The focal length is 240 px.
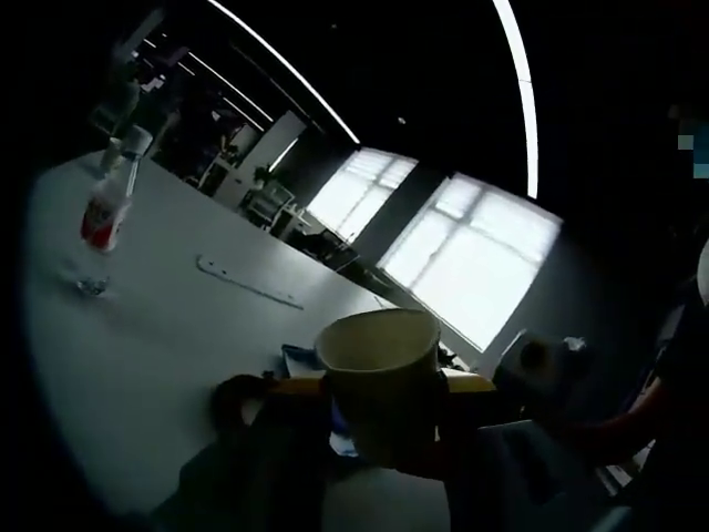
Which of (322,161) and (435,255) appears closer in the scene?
(435,255)

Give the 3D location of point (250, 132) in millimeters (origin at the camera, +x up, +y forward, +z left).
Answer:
(3311, 4170, 2944)

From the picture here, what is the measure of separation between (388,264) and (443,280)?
782 mm

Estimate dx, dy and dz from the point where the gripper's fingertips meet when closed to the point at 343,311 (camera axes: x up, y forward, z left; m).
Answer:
(-0.083, 0.682, 0.110)

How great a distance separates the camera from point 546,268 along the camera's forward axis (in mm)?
1922

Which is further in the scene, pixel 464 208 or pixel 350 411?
pixel 464 208

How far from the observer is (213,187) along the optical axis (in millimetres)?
2335

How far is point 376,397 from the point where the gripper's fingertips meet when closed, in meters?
0.035

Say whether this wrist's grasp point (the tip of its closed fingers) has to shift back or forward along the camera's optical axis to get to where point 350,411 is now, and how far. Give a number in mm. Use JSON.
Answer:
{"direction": "back", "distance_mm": 26}

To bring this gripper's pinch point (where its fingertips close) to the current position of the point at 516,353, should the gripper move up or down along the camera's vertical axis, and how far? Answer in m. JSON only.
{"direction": "down", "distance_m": 0.020}

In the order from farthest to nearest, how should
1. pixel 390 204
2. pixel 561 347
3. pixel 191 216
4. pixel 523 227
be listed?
pixel 390 204 > pixel 523 227 > pixel 191 216 > pixel 561 347

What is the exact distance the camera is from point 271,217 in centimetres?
299.4

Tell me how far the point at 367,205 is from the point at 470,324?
2411 mm

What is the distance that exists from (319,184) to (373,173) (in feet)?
4.184

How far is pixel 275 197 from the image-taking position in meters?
2.895

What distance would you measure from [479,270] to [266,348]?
2.414 m

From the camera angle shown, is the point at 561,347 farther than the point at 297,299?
No

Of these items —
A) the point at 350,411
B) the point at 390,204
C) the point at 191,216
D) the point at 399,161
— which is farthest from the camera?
the point at 399,161

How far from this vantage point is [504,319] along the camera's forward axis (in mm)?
2023

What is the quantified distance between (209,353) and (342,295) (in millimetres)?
795

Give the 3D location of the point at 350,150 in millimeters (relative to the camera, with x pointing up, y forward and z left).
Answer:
(2640, 4498, 551)

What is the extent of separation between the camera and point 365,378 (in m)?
0.087

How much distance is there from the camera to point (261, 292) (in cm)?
47.4

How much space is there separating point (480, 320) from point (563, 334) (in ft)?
2.913

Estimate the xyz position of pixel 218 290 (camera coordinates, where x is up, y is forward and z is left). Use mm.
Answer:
(-30, 345, 278)

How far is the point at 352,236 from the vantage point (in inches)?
137.26

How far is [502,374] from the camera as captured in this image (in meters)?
0.181
